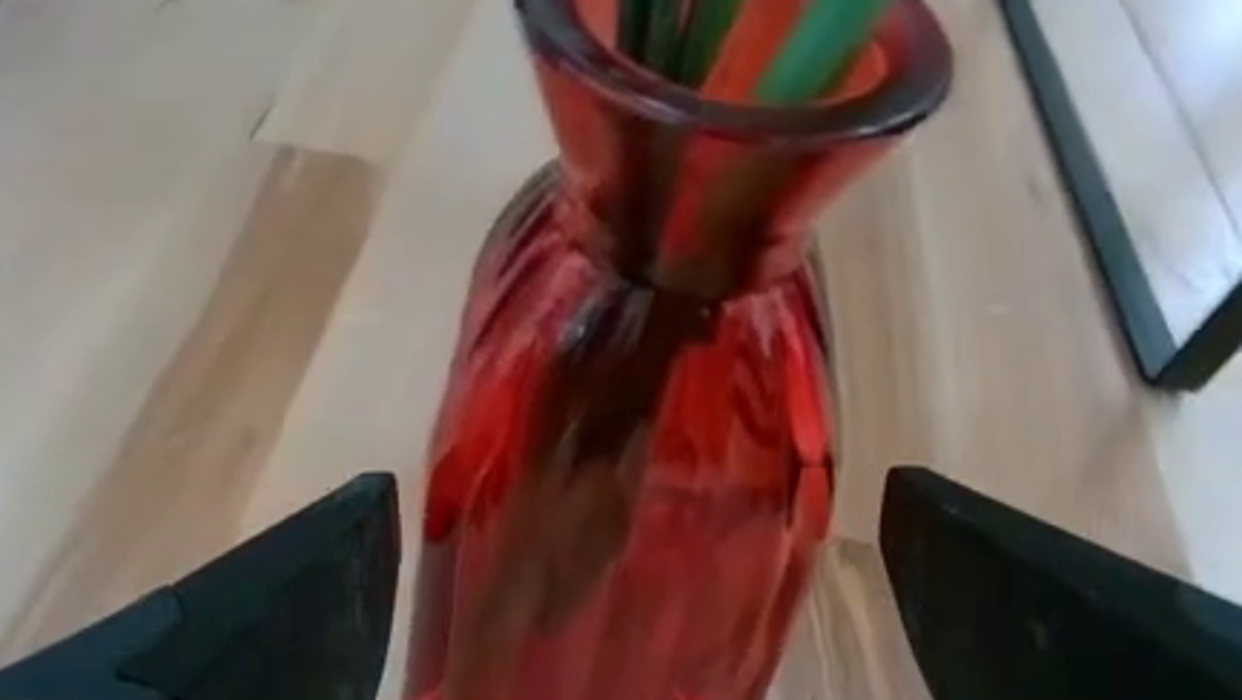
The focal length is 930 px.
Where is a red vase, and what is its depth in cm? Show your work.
Position in the image: (632, 443)
Edges: (469, 306), (824, 371)
Size in the image = √((824 − 469)² + (371 − 306)²) = 361 px
Real size ≈ 3.8 cm
Distance = focal length × real size / size in the image = 930 × 3.8 / 361 = 9.8 cm
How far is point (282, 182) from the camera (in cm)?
22.2
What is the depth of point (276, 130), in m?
0.234
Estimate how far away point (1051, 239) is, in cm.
23.6
